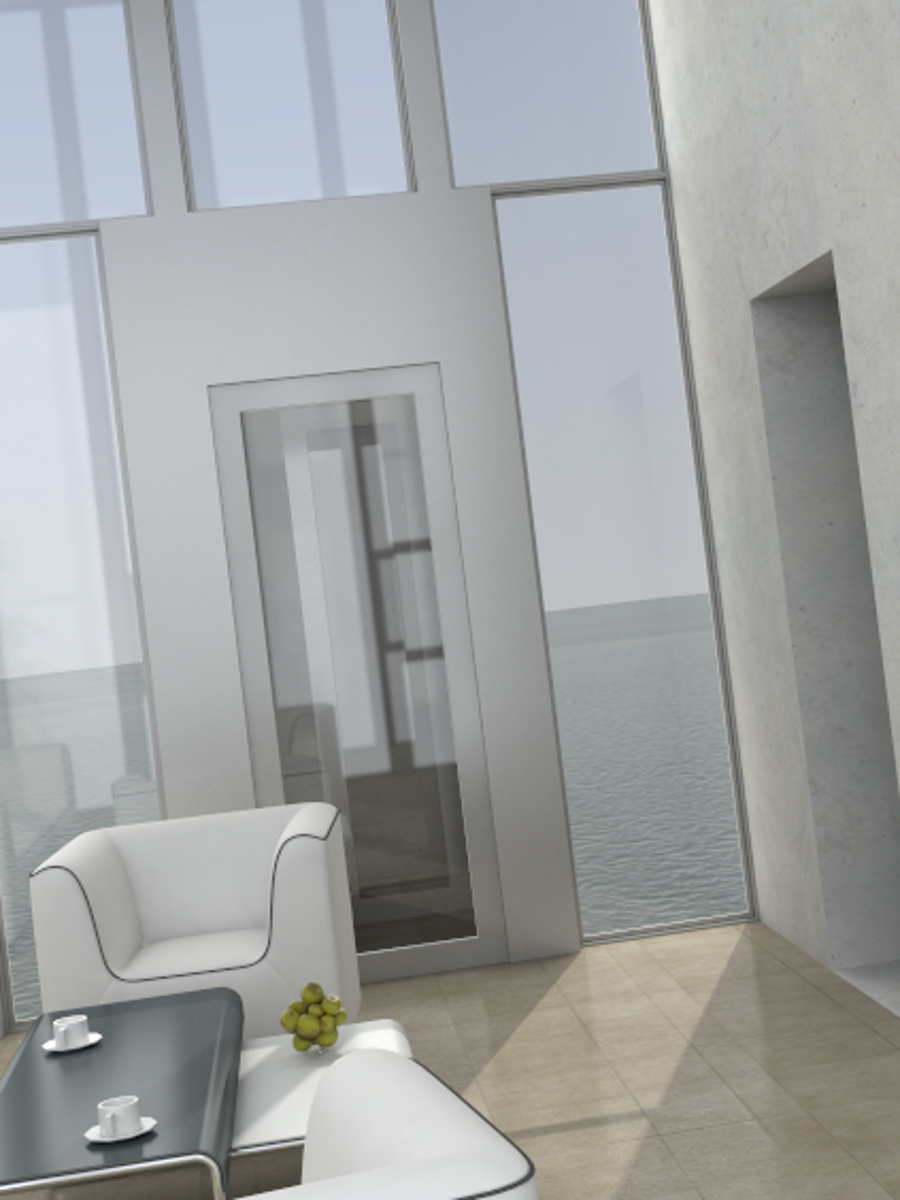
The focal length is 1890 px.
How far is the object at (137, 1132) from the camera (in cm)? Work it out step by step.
Edge pixels: (84, 1138), (157, 1124)
Real size ≈ 13.9 cm
Size in pixels = √((157 - 84)² + (1138 - 1124)²) = 74 px
Distance from the camera = focal length · real size / size in pixels = 1890 · 13.9 / 74 = 355.0 cm
